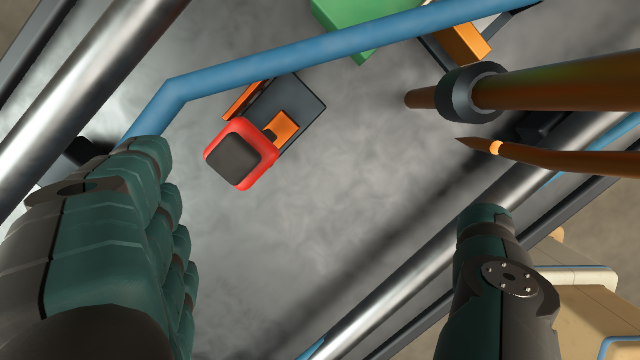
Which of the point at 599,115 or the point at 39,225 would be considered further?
the point at 599,115

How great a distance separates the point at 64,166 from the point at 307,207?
44.7cm

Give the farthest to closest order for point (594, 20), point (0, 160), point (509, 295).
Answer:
point (594, 20) → point (0, 160) → point (509, 295)

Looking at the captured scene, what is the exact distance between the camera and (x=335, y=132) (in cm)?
57.1

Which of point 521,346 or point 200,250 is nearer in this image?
point 521,346

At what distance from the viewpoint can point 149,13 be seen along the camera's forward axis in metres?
0.350

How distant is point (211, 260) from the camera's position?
0.639m

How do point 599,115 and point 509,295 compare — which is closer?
point 509,295

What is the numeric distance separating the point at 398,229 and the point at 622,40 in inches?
21.83

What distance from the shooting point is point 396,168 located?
0.591m

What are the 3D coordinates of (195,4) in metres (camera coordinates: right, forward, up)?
(-0.225, 0.510, 0.317)

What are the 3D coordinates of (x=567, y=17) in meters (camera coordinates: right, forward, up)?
(0.459, 0.524, 0.301)

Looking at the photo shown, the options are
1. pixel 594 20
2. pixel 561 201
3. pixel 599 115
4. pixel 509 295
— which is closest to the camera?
pixel 509 295

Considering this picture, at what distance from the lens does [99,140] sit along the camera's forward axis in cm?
56.8

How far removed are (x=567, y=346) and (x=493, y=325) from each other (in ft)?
2.886

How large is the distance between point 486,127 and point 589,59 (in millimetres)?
424

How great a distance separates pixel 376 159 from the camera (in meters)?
0.586

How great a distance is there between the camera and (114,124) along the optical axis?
561mm

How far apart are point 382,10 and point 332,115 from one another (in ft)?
0.646

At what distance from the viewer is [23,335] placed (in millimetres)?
41

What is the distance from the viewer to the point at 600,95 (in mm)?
169

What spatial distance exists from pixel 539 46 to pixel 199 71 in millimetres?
607

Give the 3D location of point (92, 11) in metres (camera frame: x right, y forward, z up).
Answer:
(-0.412, 0.511, 0.305)
